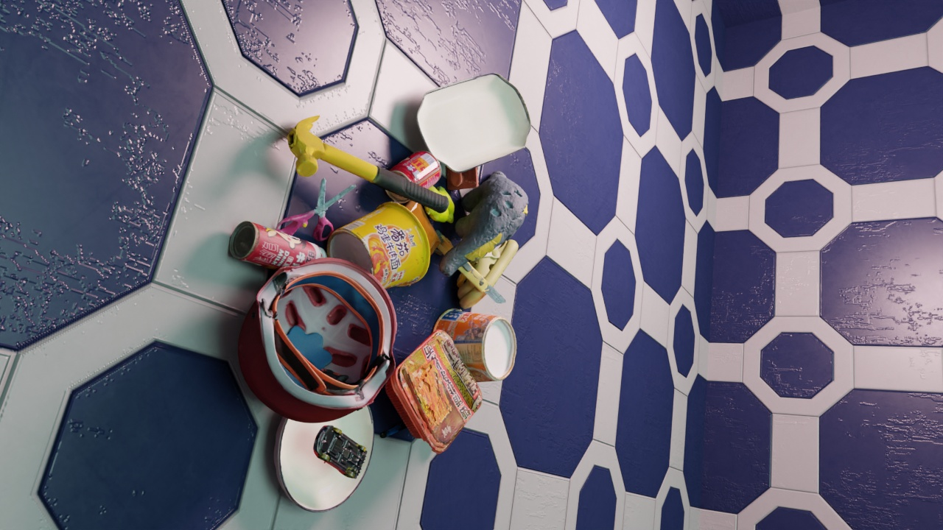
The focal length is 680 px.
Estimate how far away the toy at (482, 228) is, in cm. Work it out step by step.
Opposite edges: (440, 264), (527, 195)
Actual size parallel to the image plane ~ 21.6 cm
Size in the image = sqrt((527 - 440)**2 + (264 - 195)**2) = 111 px
Distance = focal length * actual size / size in the image = 680 * 21.6 / 111 = 132.3 cm
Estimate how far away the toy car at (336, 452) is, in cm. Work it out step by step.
Opposite edges: (316, 435), (362, 466)
Actual size parallel to the image plane ~ 8.0 cm
Size in the image = sqrt((362 - 316)**2 + (466 - 435)**2) = 55 px
Distance = focal length * actual size / size in the image = 680 * 8.0 / 55 = 98.9 cm
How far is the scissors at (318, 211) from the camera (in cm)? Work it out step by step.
Opposite edges: (277, 228), (355, 185)
Actual size parallel to the image plane ~ 13.2 cm
Size in the image = sqrt((355 - 277)**2 + (228 - 185)**2) = 89 px
Distance = focal length * actual size / size in the image = 680 * 13.2 / 89 = 100.9 cm
